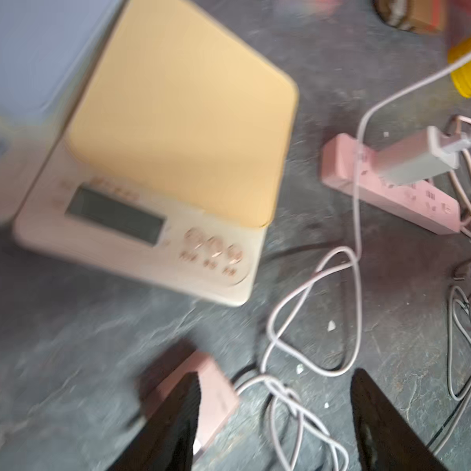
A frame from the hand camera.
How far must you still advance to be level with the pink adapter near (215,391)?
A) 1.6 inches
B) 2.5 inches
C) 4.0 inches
A
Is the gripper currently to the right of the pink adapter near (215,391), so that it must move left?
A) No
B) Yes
B
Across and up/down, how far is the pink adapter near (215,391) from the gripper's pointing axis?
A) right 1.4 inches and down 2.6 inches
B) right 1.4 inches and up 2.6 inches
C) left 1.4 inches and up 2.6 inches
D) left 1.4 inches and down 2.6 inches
D
